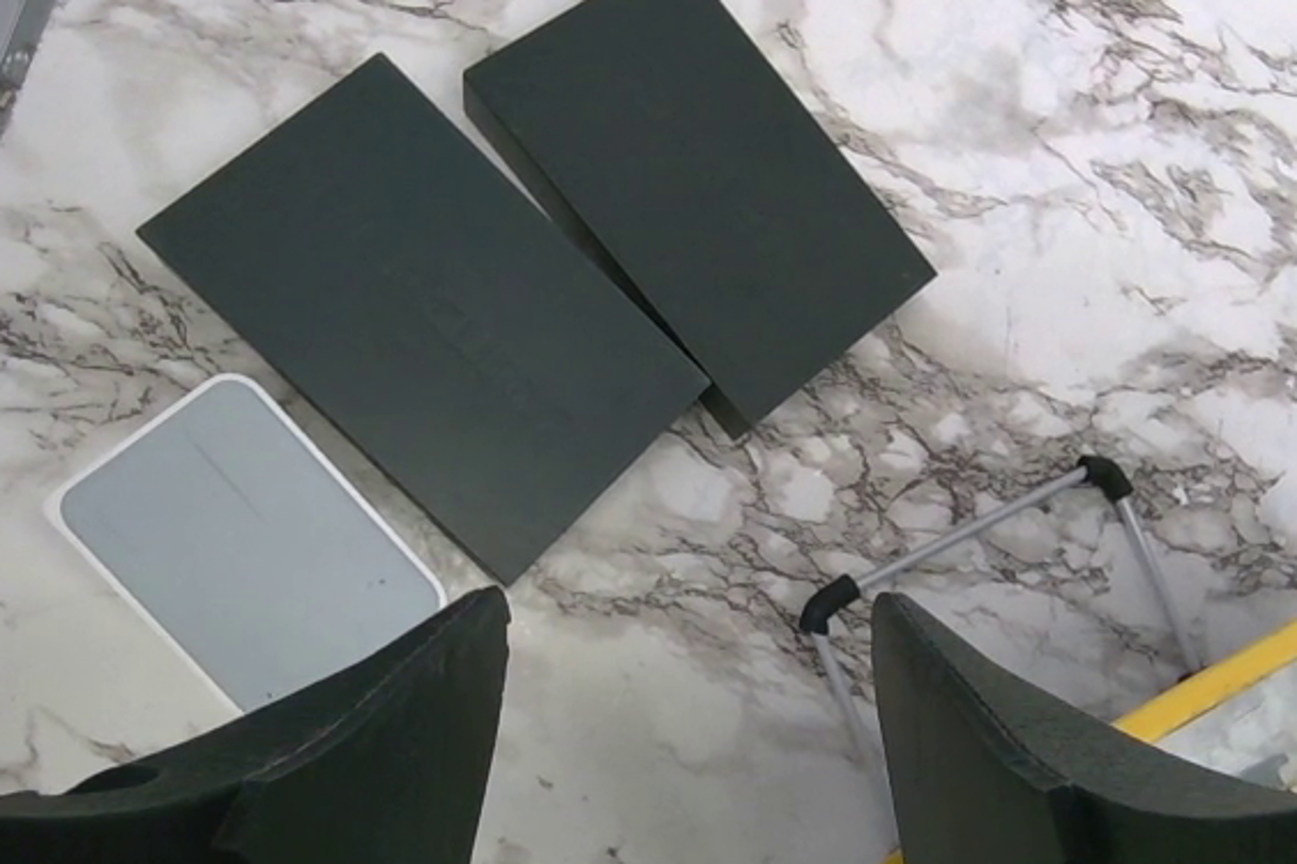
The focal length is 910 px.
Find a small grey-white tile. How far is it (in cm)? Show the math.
Position in the image: (238, 540)
Edge pixels: (160, 629), (335, 469)
Size in the image = √((335 - 160)² + (629 - 469)²) = 237 px
Actual size ≈ 6.8 cm
Depth = focal length · actual size / size in the image = 910 · 6.8 / 237 = 26.1 cm
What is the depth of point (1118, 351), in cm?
39.0
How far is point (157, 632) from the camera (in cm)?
26.4
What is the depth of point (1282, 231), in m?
0.425
